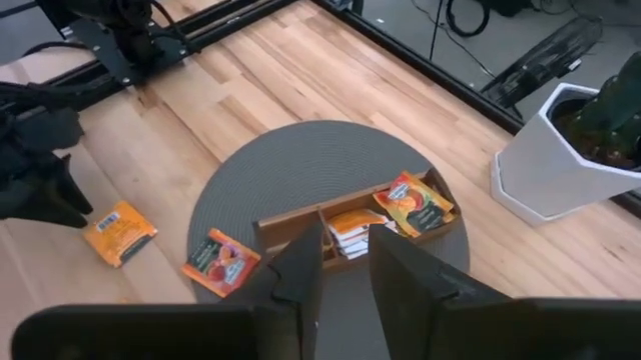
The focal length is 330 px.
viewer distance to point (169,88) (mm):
558
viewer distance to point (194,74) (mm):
577
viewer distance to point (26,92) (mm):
456
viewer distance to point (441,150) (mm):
515
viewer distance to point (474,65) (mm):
1899
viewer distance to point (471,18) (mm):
2097
